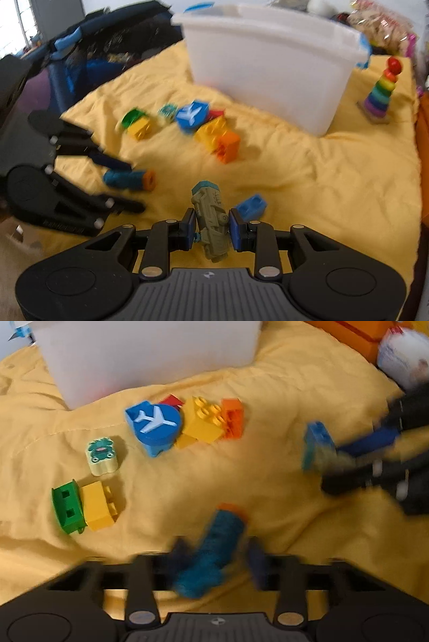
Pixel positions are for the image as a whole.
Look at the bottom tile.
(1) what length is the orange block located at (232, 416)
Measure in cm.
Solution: 3.4 centimeters
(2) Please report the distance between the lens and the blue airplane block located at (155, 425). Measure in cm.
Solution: 17.8 centimeters
